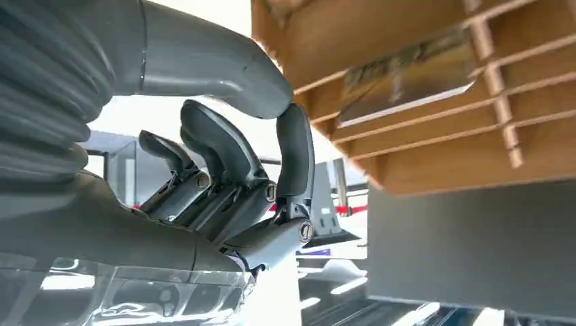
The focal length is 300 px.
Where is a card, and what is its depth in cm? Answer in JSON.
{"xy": [407, 77], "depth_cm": 12.2}
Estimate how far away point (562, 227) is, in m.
0.225
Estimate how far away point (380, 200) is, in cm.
34.0
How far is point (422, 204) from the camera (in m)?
0.303
